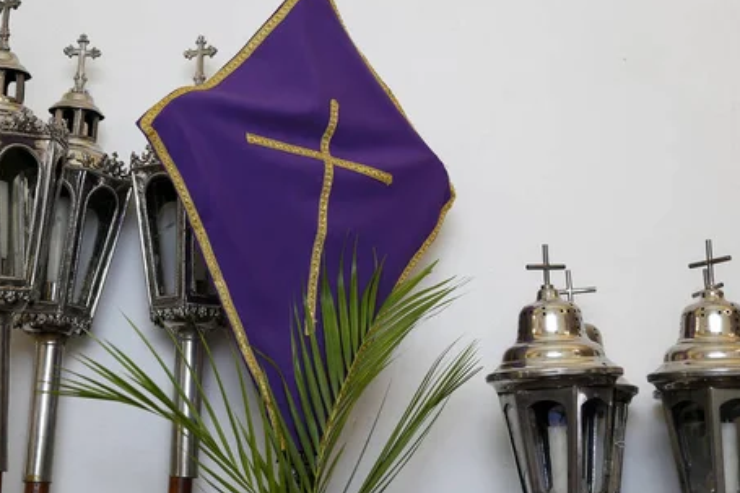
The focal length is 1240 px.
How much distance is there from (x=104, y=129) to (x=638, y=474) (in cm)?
133

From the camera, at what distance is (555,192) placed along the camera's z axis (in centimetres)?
267

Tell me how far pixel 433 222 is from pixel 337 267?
28cm

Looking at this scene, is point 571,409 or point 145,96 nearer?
point 571,409

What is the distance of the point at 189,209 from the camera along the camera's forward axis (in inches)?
87.5

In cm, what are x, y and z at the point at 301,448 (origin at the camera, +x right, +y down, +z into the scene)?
(-12, 36, 221)

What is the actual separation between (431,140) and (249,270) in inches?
25.4

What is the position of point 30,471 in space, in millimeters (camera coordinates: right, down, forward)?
(-653, 431, 2387)

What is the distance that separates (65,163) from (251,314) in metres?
0.51

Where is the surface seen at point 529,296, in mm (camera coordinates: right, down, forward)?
(335, 106, 2612)

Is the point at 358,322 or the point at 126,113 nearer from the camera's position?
the point at 358,322

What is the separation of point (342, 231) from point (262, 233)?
176 mm

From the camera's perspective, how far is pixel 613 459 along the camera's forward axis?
2315mm

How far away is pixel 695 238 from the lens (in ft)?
8.61

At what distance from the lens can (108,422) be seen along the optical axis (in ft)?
8.31

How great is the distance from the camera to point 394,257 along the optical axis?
245cm

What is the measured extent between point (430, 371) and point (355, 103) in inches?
22.0

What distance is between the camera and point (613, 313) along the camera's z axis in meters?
2.58

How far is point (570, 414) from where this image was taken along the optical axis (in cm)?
223

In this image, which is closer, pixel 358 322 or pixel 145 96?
pixel 358 322

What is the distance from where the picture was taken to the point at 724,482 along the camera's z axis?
2227mm
